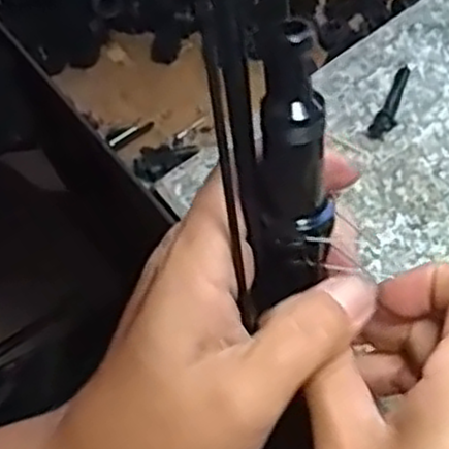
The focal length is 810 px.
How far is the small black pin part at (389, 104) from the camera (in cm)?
42.0
